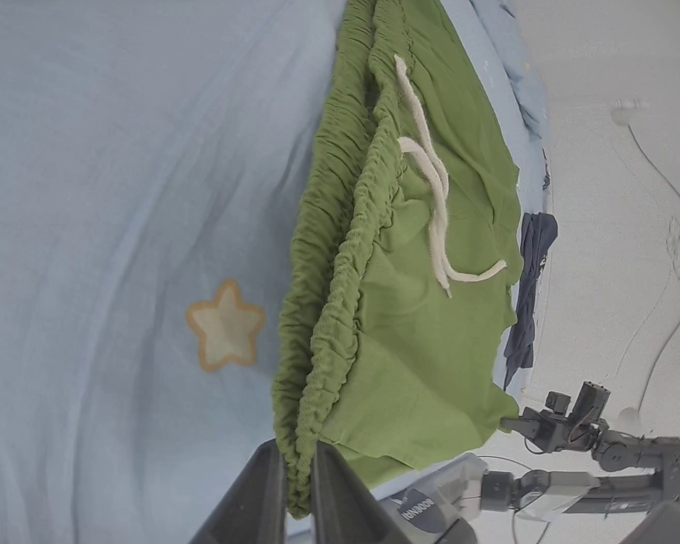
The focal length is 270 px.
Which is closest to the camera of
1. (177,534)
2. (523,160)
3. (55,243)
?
(55,243)

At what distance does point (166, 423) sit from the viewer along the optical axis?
0.085 meters

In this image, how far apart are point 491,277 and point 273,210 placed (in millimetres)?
252

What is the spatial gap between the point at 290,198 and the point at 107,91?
0.295 ft

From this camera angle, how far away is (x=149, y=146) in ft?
0.260

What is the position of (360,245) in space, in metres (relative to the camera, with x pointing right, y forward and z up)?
(0.008, 0.104, 0.010)

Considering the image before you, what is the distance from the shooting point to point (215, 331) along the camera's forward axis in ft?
0.333

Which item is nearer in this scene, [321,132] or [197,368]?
[197,368]

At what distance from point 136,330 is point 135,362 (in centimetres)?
1.3

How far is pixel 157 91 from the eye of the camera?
0.079 meters

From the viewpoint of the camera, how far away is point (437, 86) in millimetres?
197

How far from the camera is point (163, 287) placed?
8.6 cm

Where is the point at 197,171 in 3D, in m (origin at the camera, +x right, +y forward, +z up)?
(-0.054, 0.093, 0.041)

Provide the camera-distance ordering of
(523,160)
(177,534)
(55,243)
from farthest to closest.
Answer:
(523,160) → (177,534) → (55,243)

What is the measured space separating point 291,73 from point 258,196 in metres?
0.072

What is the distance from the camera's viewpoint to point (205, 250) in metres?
0.097

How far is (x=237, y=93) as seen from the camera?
0.336 feet

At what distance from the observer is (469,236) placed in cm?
24.3

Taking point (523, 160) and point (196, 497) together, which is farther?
point (523, 160)

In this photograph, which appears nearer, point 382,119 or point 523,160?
point 382,119

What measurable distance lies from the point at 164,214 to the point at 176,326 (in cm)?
4.3

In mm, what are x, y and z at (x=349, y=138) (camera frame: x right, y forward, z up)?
(6, 123, 64)

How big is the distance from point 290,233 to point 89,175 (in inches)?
3.45
